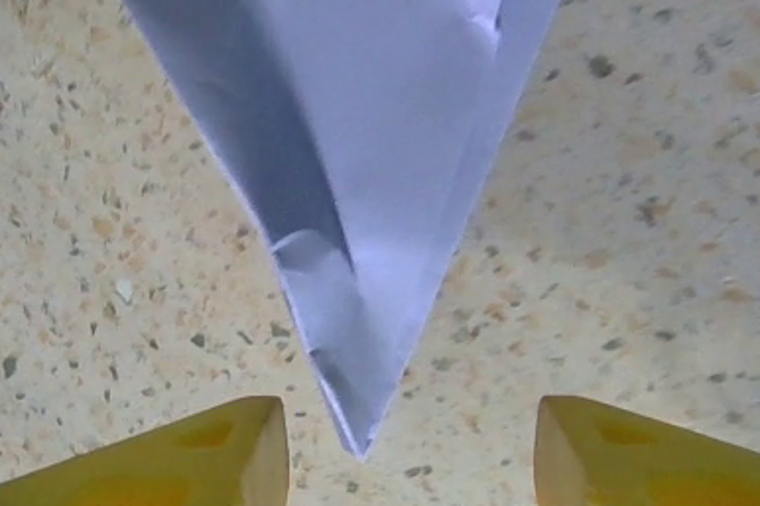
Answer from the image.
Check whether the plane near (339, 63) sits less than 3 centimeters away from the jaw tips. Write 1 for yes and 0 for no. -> 0
